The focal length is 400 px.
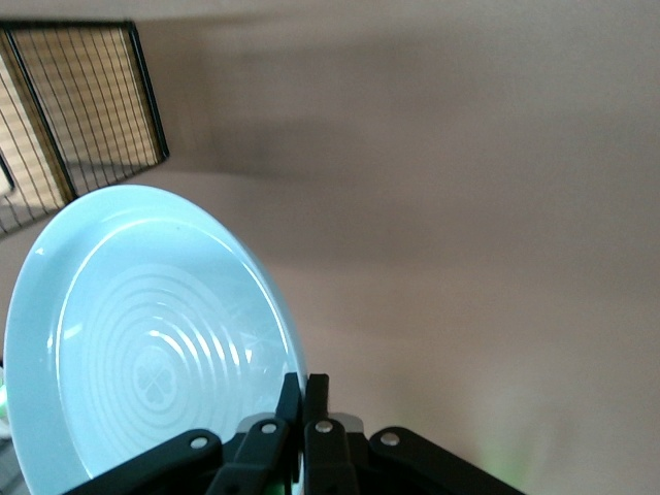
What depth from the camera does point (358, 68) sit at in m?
0.388

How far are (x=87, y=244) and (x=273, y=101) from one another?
29.4cm

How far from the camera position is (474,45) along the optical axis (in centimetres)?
34.9

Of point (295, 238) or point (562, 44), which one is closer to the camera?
point (562, 44)

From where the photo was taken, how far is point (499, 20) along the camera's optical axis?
33.5 cm

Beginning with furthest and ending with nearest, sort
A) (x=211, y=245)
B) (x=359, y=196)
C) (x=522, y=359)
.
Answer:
(x=522, y=359), (x=359, y=196), (x=211, y=245)

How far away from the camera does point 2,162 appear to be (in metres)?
0.334

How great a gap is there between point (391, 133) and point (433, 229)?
11.6cm

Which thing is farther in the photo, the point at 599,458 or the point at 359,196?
the point at 599,458

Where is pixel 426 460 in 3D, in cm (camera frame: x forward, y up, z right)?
(9.9, -5.3, 2.3)

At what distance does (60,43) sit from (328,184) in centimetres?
28.8

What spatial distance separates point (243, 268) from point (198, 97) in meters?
0.364

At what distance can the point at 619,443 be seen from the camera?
1.675 ft

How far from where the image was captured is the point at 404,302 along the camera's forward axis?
0.506m

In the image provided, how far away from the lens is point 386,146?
417mm

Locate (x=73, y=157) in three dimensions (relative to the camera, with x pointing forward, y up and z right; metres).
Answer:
(0.383, 0.089, -0.251)

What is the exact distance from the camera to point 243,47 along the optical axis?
41.2 centimetres

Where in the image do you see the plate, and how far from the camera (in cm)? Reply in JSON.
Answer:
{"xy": [155, 351], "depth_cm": 18.0}
